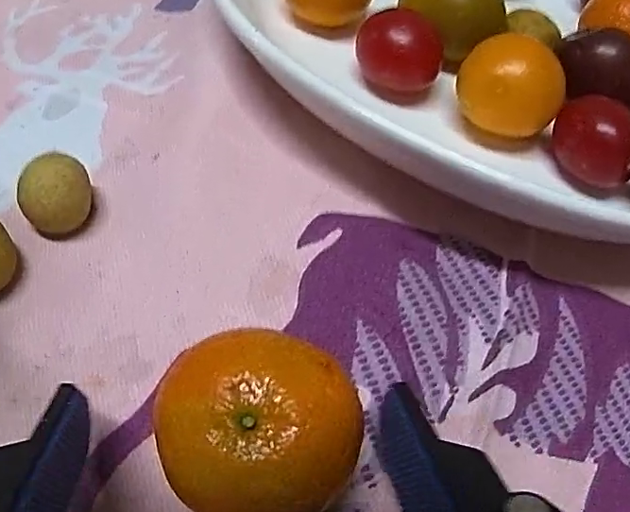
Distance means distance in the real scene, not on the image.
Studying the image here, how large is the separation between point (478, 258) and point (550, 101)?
56 millimetres

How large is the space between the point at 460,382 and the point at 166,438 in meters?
0.075

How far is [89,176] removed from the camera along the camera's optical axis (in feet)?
0.520

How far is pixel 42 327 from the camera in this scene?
140 mm

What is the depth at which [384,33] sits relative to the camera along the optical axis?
0.592 ft

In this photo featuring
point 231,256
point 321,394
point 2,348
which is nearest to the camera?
point 321,394

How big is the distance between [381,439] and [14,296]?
0.104 meters

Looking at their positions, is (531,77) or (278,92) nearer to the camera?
(531,77)

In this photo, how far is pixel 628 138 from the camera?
0.531 feet

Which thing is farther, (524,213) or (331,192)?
(331,192)

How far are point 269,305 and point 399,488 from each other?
0.200 ft

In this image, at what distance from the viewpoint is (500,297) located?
0.522 ft

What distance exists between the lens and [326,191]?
0.172m

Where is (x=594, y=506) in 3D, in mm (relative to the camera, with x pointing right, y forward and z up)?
(73, 126, -62)

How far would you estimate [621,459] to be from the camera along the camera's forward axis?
133mm

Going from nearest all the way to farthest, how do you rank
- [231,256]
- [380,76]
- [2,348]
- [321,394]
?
[321,394], [2,348], [231,256], [380,76]

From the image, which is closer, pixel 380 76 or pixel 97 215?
pixel 97 215

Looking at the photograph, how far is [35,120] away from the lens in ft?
0.606

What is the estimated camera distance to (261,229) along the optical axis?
0.163m

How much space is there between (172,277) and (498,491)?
0.332 feet

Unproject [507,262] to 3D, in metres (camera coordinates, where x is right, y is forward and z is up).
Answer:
(0.057, 0.167, -0.002)

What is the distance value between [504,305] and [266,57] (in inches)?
3.79

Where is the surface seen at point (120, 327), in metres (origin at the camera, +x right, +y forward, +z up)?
(-0.050, 0.143, -0.019)
